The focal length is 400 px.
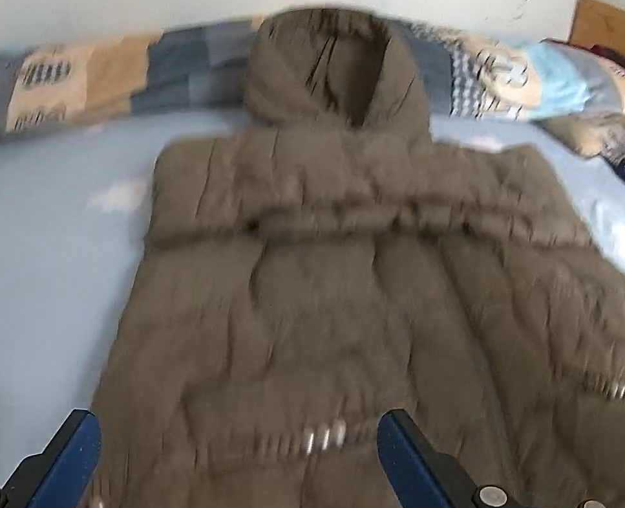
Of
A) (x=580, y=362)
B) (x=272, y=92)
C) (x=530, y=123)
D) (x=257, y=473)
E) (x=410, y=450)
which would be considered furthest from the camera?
(x=530, y=123)

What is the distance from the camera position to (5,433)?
19.8 centimetres

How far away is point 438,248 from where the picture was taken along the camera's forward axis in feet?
1.099

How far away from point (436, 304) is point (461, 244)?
0.085m

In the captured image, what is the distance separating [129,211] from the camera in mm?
417

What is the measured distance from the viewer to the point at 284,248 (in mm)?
315

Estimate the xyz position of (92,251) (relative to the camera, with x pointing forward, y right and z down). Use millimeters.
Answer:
(360, -220, -7)

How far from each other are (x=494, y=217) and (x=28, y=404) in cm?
43.8

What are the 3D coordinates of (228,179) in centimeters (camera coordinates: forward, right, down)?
(35.7, -7.5, -6.9)

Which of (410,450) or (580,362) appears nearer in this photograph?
(410,450)

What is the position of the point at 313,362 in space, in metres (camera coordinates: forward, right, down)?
(0.235, 0.002, 0.065)

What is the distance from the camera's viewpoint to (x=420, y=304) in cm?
28.2

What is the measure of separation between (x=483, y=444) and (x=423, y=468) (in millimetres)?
153

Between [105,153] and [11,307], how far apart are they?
1.099 ft

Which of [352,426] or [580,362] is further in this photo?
[580,362]

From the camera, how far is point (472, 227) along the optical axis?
36.0cm

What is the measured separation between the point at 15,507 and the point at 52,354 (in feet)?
0.838

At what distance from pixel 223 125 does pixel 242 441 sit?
0.546 metres

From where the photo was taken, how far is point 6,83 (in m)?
0.553

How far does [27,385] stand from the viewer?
0.233 meters

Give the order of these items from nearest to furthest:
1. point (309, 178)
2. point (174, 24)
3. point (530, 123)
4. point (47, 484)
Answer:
point (47, 484), point (309, 178), point (530, 123), point (174, 24)

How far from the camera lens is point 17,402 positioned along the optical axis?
0.720 ft

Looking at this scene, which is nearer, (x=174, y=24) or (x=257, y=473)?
(x=257, y=473)
